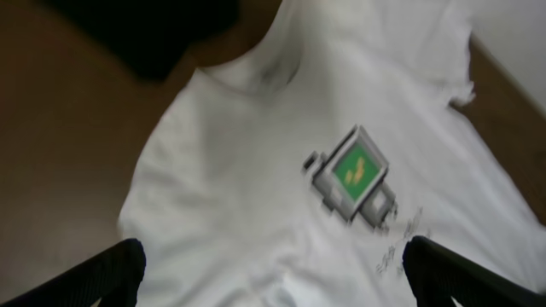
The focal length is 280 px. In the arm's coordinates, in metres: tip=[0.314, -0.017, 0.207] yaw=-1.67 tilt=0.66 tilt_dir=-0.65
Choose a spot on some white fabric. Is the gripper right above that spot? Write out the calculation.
White fabric: pixel (247, 247)
Where the gripper would land: (197, 202)
Offset right in the image ≈ 0.057 m
Offset up in the image ≈ -0.051 m
Image right, in the arm's axes = (cos(yaw), sin(yaw)) = (cos(-1.67), sin(-1.67)) = (-0.099, -0.995)
Image up, in the arm's axes = (-sin(yaw), cos(yaw)) = (0.995, -0.099)
Move = offset right × image right + offset up × image up = 0.057 × (-0.099, -0.995) + (-0.051) × (0.995, -0.099) = (-0.056, -0.052) m
Target = tip + move = (0.314, -0.017) + (-0.056, -0.052) = (0.258, -0.069) m
Distance to move = √((-0.056)² + (-0.052)²) = 0.076 m
Lined up (within 0.02 m)? 0.076 ≥ 0.02, so no
